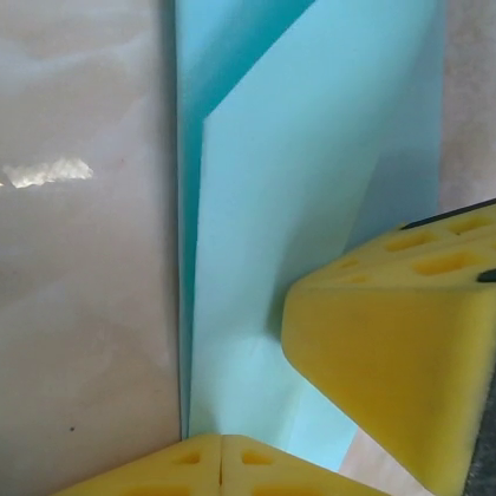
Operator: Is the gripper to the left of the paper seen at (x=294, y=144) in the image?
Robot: yep
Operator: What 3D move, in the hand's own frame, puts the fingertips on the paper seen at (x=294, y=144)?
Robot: right by 1.4 cm / up by 5.7 cm / forward by 2.5 cm
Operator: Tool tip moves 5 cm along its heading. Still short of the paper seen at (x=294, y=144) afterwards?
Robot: nope
